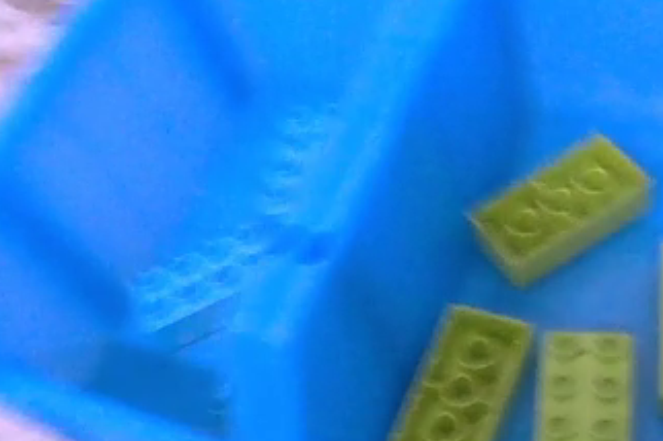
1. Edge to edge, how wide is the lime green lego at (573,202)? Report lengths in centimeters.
3.7
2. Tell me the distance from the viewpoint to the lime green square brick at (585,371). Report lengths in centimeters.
29.3
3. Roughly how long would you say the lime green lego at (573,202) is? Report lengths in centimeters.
6.8
